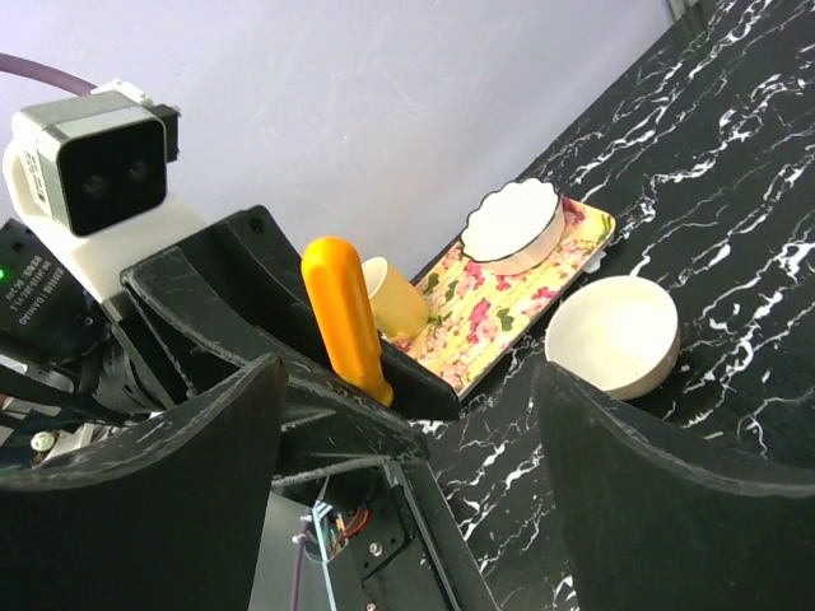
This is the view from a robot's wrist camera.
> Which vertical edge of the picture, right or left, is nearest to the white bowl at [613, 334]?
right
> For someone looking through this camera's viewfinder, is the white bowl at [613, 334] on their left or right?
right
